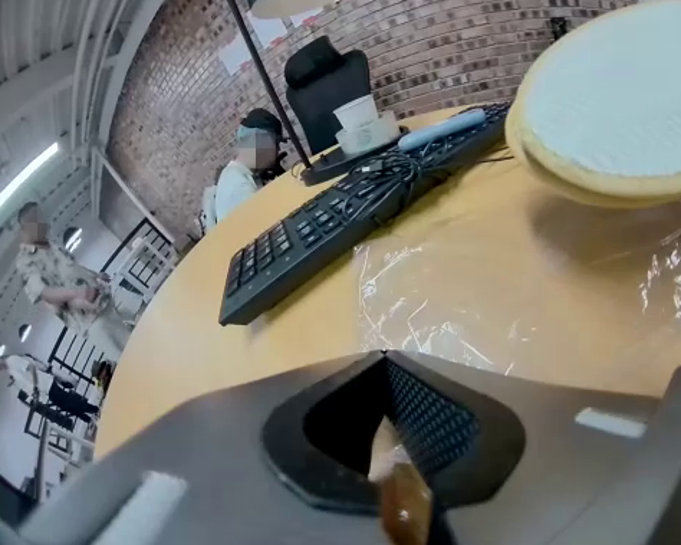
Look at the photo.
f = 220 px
Along the camera's viewing axis, the crinkled bag near (x=497, y=302) is 10.2 centimetres out.
Along the camera's viewing axis, the spot at pixel (x=344, y=69) is 78.7 centimetres out.
Along the camera's viewing axis, the spot at pixel (x=183, y=191) is 264.1 centimetres out.
Along the camera's viewing axis, the spot at pixel (x=400, y=298) is 14.1 centimetres out.
Along the camera's viewing axis, the spot at pixel (x=377, y=171) is 20.5 centimetres out.
Along the camera's viewing axis, the spot at pixel (x=410, y=167) is 18.0 centimetres out.
The photo places the spot at pixel (x=278, y=63) at a depth of 108.7 centimetres.
The spot at pixel (x=443, y=115) sits 33.4 centimetres from the camera.
